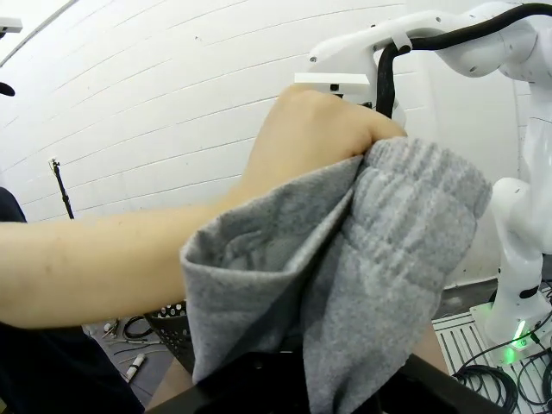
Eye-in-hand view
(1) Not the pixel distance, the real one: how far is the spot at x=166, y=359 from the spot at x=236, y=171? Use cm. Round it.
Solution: About 136 cm.
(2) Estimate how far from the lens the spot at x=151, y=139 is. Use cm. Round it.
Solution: About 175 cm.
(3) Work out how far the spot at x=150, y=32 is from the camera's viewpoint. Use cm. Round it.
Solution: About 152 cm.
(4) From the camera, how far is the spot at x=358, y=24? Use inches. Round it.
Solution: About 55 in.
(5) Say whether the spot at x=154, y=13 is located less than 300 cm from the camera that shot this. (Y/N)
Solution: Y.
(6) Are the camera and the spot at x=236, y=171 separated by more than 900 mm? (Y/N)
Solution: Y.
